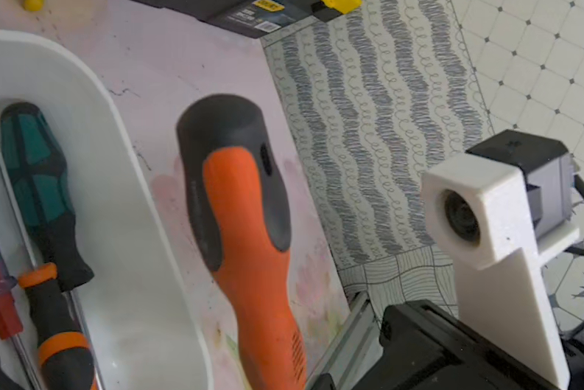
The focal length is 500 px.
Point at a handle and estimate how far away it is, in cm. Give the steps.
Position in the image: (239, 211)
Edges: (203, 257), (290, 244)
Apparent size = √((290 - 203)² + (257 - 244)²) = 88 px
Physical size ≈ 2.2 cm
Distance = focal length · physical size / apparent size = 500 · 2.2 / 88 = 12.5 cm
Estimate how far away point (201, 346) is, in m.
0.319
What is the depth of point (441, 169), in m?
0.182
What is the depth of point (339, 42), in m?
0.762
